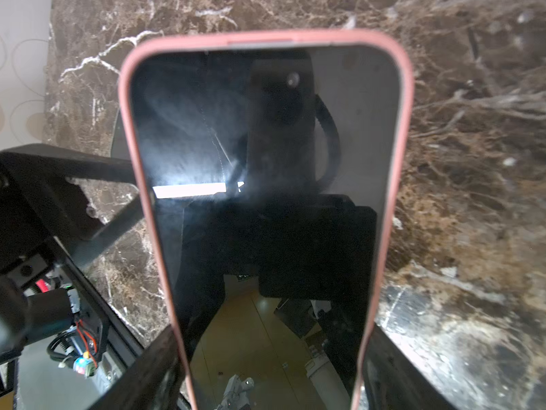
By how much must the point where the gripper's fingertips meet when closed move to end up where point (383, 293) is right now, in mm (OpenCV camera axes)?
(70, 1, 48)

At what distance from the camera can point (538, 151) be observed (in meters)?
0.106

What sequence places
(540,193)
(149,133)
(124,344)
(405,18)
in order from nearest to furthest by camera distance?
(149,133), (540,193), (405,18), (124,344)

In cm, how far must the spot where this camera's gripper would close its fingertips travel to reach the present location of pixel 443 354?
10.5

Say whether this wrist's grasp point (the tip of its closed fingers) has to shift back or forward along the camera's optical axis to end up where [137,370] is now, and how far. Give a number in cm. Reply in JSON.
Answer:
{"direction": "back", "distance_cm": 2.6}

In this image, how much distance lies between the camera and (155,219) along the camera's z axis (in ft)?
0.226

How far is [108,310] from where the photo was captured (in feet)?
1.085

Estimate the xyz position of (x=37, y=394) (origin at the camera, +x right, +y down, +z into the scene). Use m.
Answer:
(-0.525, 0.394, 0.510)

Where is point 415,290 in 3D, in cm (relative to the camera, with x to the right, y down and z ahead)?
(8.3, 4.6, 13.3)

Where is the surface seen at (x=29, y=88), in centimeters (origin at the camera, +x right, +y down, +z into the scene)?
(-50.6, -22.6, 47.0)

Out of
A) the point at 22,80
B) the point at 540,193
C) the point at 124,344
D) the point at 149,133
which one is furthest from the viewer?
the point at 22,80

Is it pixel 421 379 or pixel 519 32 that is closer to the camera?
pixel 421 379

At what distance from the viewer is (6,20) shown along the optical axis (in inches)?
16.64

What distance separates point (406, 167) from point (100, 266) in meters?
0.410

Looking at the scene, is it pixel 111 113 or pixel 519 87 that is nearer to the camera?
pixel 519 87

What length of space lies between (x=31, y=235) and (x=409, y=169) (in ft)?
0.709

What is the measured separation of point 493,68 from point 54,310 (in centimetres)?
51.2

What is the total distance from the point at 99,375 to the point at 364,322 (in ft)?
1.461

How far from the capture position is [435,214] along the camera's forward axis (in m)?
0.127

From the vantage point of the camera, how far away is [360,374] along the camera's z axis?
0.088m

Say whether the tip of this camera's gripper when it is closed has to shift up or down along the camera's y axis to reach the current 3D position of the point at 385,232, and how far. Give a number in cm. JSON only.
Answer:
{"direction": "up", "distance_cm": 4.2}

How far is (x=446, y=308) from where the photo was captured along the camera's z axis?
12.6 centimetres

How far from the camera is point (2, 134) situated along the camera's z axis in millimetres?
460

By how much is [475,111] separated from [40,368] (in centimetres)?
80.8

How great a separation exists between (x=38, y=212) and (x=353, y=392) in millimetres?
178

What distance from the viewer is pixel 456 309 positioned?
12.4 centimetres
